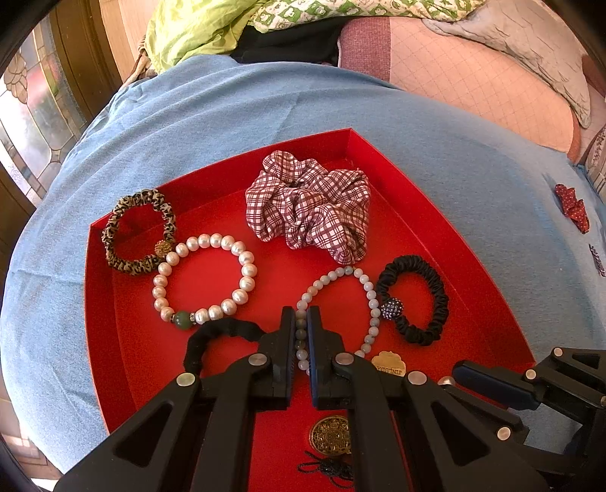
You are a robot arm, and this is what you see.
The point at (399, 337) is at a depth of 125 mm.
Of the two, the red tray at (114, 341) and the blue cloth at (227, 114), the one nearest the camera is the red tray.
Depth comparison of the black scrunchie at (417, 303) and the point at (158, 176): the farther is the point at (158, 176).
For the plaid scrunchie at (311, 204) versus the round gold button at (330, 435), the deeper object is the plaid scrunchie.
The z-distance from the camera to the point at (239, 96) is 278 mm.
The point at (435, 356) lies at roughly 117 mm from the camera.
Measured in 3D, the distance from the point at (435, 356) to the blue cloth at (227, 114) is 327 mm.
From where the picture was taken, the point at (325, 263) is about 149 mm away.
